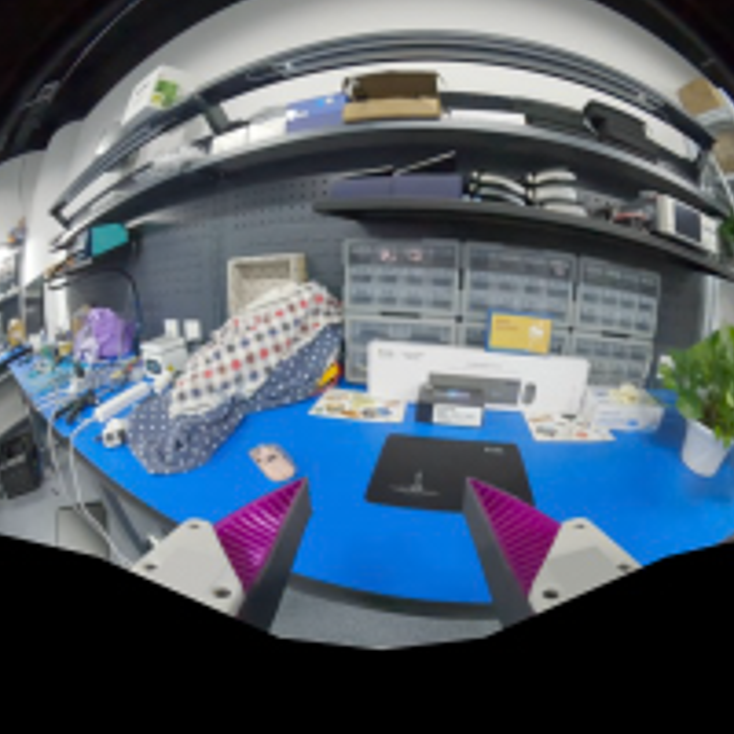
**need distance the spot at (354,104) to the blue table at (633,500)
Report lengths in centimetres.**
Around 99.5 cm.

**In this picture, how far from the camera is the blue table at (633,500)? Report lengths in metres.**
It's 0.356 m away.

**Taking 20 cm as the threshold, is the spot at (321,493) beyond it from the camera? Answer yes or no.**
yes

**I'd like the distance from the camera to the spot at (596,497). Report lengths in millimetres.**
About 394 mm.

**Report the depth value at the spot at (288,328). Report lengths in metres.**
I'd estimate 0.755 m.

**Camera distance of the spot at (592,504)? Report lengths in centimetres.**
About 38.1 cm.

